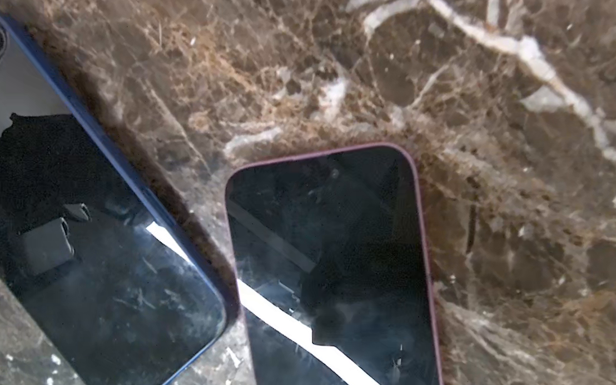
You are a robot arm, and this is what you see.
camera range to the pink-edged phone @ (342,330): 14 cm
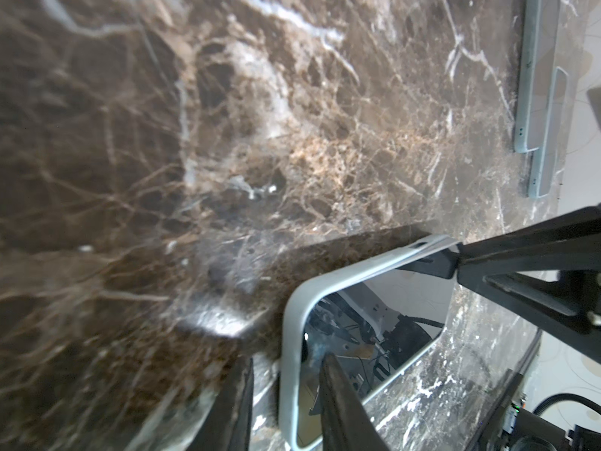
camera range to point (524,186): 34 cm
